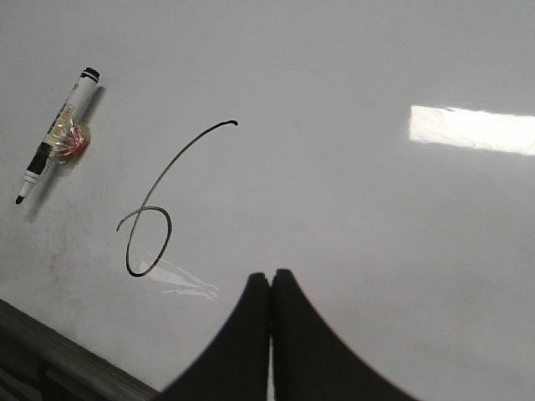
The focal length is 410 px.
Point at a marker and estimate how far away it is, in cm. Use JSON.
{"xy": [73, 109], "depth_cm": 38.3}
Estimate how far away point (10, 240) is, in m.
0.389
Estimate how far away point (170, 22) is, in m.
0.404
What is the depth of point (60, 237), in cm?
36.3
